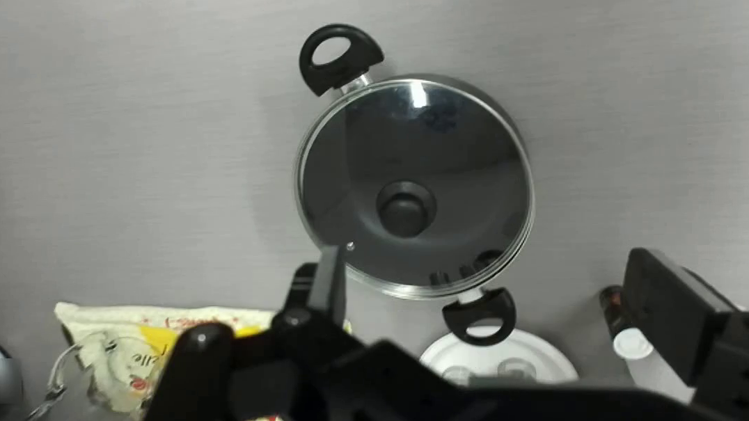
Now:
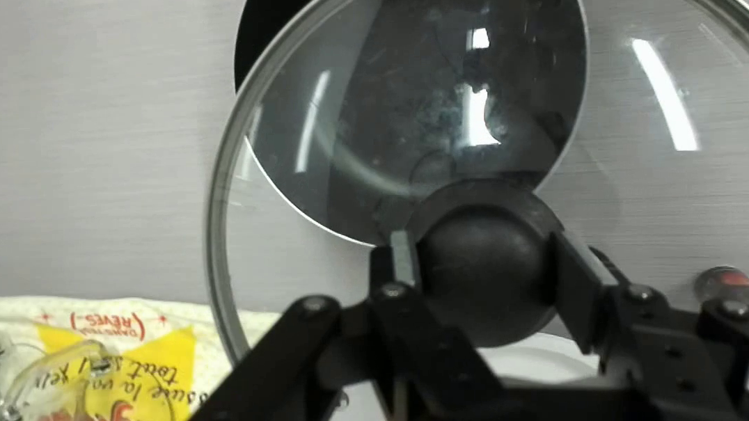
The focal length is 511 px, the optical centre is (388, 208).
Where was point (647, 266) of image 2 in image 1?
[569, 285]
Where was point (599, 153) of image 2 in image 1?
[537, 216]
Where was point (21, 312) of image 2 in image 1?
[126, 318]
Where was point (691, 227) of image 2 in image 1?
[596, 262]
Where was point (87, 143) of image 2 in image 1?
[166, 202]
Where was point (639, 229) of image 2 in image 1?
[564, 263]
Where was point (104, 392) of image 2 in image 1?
hidden
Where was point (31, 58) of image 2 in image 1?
[115, 142]
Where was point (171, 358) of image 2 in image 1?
hidden
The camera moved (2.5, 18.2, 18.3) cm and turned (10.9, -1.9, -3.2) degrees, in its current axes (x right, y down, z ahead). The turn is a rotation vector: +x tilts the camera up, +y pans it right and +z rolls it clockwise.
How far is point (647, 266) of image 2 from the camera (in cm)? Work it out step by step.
Same point in image 1: (569, 285)
Lens distortion: small
Corrected for the turn = (569, 285) rotated by (-10.9, 1.9, 3.2) degrees = (590, 402)
Disparity in y = 402 - 266 = 136 px
Pixels from centre = 402 - 208 = 194 px
Depth = (focal length * move down - pixels from centre * move ahead) / disparity = (511 * 18.2 - 194 * 18.3) / 136 = (9300.2 - 3550.2) / 136 = 5750 / 136 = 42.3 cm
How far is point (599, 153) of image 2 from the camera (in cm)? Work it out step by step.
Same point in image 1: (537, 216)
Lens distortion: small
Corrected for the turn = (537, 216) rotated by (-10.9, 1.9, 3.2) degrees = (556, 324)
Disparity in y = 324 - 153 = 171 px
Pixels from centre = 324 - 208 = 116 px
Depth = (focal length * move down - pixels from centre * move ahead) / disparity = (511 * 18.2 - 116 * 18.3) / 171 = (9300.2 - 2122.8) / 171 = 7177.4 / 171 = 42.0 cm
